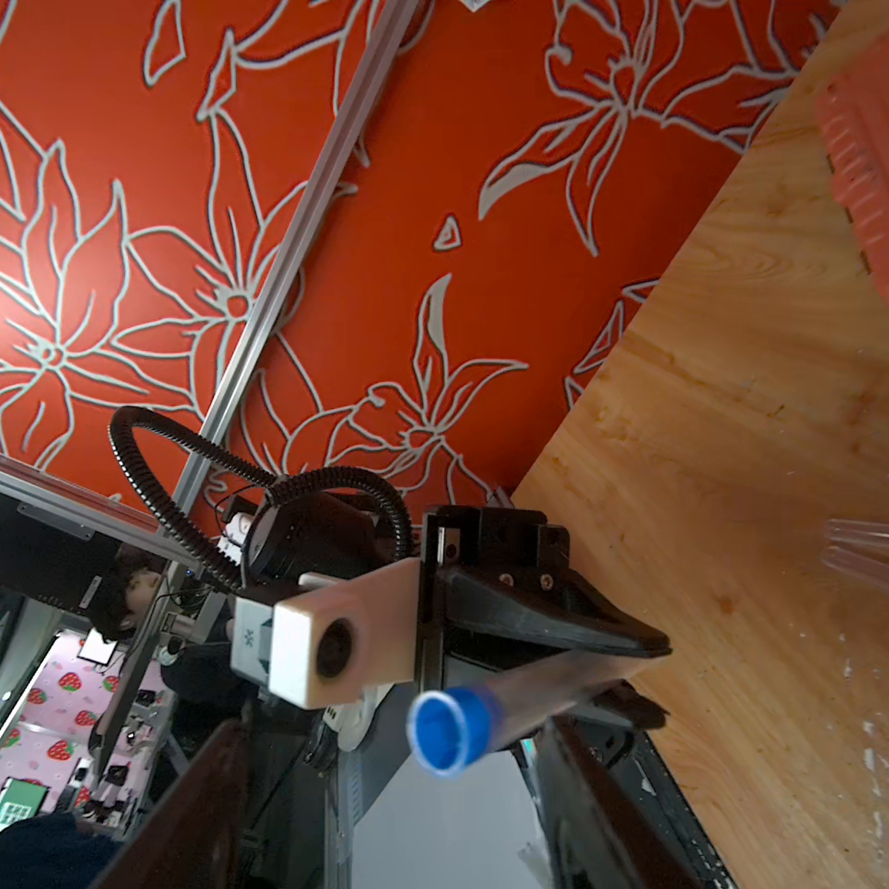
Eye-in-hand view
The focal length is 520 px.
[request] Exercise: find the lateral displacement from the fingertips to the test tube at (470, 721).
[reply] right: 1.6 cm
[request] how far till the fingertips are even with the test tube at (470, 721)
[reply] 1.4 cm
